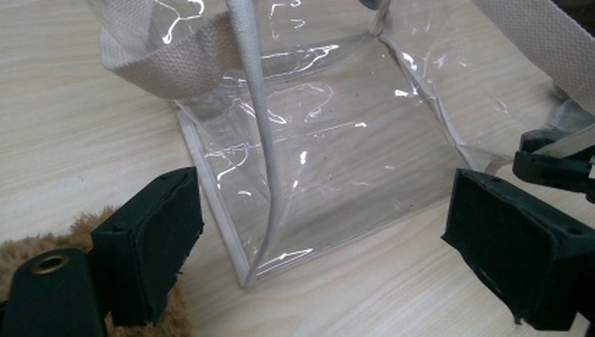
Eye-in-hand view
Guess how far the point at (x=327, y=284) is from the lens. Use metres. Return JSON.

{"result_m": 0.231}

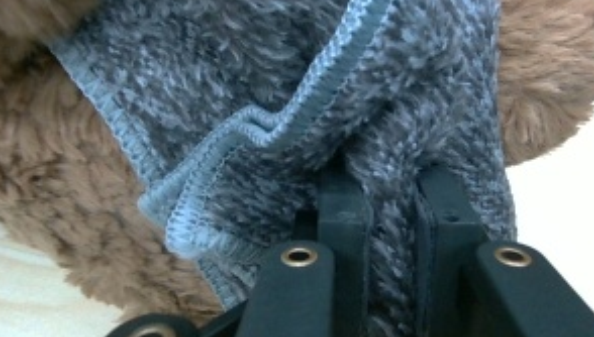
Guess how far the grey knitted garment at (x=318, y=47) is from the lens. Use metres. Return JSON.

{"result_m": 0.078}

